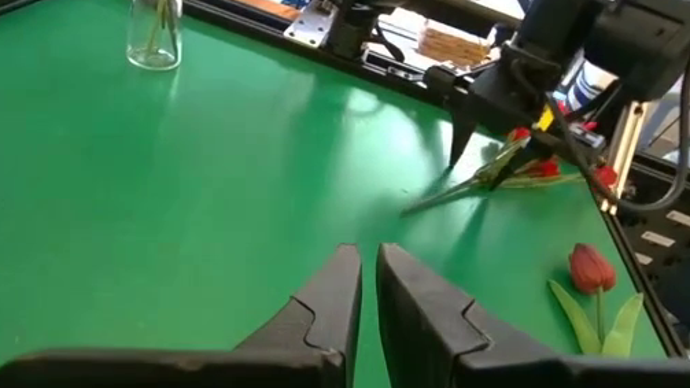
Would you say pixel (15, 232) or pixel (275, 141) is farther from the camera? Answer in a sentence. Answer: Pixel (275, 141), it's more distant.
Pixel (683, 284) closer than 200 cm to the lens? Answer yes or no. Answer: Yes.
Estimate how far from the lens pixel (244, 115) is. Tell me briefly. Answer: 45.7 cm from the camera.
